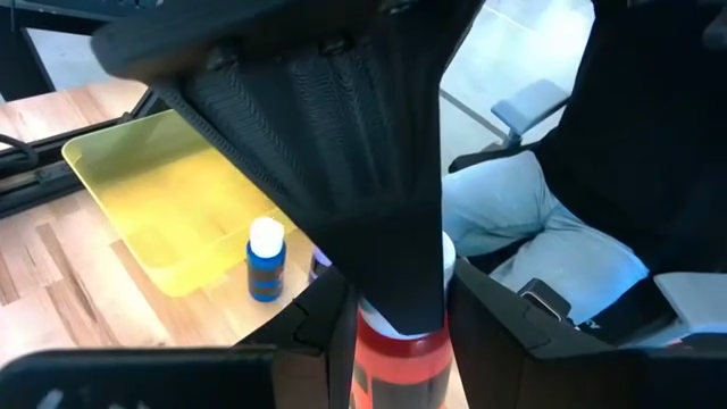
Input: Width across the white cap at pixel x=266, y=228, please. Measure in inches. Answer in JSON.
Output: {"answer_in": 1.0}
